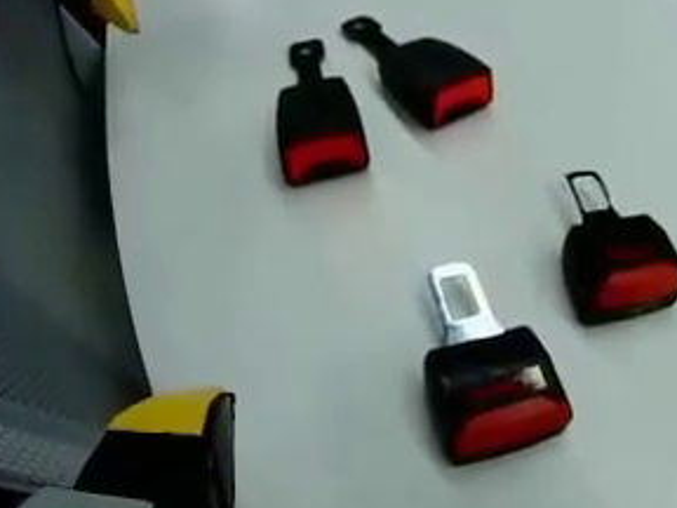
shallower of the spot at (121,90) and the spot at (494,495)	spot at (494,495)
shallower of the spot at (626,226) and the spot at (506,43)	spot at (626,226)
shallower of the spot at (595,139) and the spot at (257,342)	spot at (257,342)
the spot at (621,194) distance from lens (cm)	25.3
